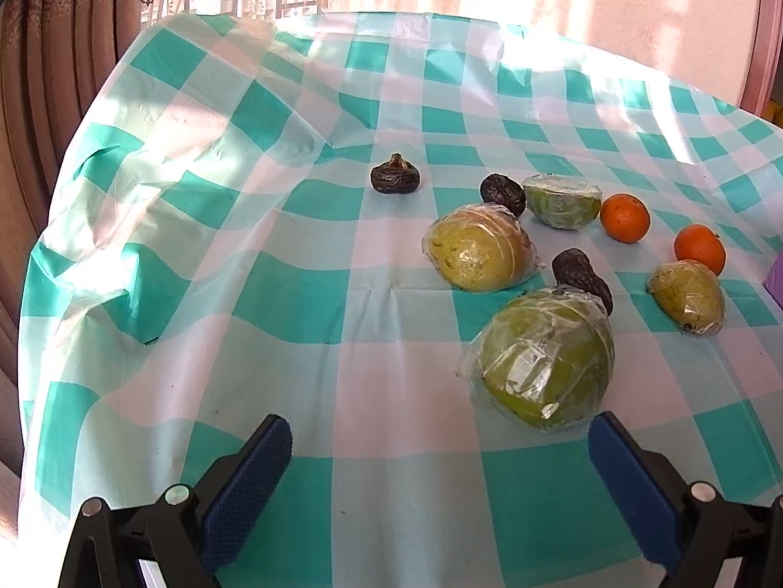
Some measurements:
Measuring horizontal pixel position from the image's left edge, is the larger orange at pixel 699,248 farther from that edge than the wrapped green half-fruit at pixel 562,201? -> Yes
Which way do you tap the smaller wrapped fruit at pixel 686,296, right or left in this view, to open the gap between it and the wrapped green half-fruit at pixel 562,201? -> Right
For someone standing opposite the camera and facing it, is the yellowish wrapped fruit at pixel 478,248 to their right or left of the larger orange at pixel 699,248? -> Right
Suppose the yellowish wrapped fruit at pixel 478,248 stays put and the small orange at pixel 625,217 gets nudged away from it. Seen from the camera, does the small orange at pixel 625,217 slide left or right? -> Right
